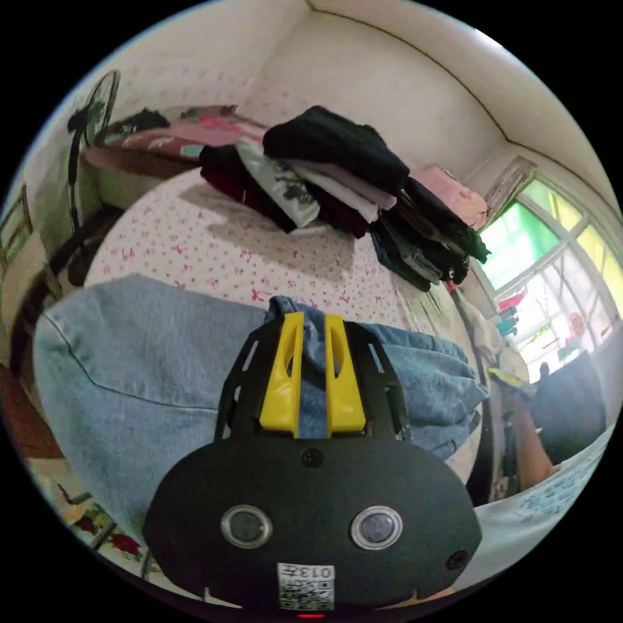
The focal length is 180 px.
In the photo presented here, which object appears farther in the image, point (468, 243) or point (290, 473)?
point (468, 243)

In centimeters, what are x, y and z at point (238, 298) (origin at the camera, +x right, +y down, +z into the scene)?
(-11.5, -2.7, 26.7)

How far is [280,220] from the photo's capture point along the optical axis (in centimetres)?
35.5

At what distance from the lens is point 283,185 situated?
0.322 meters

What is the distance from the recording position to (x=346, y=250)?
49.6 cm

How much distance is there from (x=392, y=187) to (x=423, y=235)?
252 millimetres

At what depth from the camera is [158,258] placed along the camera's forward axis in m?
0.221

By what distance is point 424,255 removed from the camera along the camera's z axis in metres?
0.539

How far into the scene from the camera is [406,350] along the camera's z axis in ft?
1.103

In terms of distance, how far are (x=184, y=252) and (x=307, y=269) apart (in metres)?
0.238

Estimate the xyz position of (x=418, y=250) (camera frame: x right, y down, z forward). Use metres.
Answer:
(0.351, -0.220, 0.532)

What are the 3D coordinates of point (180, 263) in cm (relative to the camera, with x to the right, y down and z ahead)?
(-21.3, -8.4, 24.0)

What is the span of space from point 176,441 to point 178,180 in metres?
0.559

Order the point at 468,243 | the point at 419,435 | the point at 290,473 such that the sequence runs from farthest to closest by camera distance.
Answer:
the point at 468,243
the point at 419,435
the point at 290,473

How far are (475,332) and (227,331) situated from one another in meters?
1.089

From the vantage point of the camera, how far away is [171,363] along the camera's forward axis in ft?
0.516

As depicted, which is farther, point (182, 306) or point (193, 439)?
point (182, 306)

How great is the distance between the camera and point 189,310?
0.200 m

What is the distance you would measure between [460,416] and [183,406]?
1.843 ft

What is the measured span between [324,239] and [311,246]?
71 millimetres

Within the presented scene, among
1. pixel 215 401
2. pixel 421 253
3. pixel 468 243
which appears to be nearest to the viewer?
pixel 215 401

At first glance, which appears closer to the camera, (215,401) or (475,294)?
(215,401)

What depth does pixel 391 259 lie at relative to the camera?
1.843 feet
